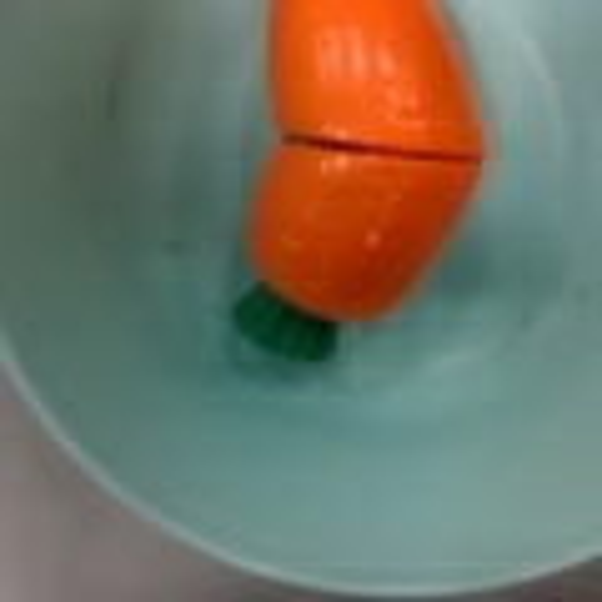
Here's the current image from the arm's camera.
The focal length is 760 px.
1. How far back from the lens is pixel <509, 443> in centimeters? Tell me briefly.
From the lens, pixel <509, 443> is about 14.7 cm away.
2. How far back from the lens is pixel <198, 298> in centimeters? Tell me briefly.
From the lens, pixel <198, 298> is about 15.5 cm away.
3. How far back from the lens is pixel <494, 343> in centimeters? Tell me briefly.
From the lens, pixel <494, 343> is about 16.0 cm away.
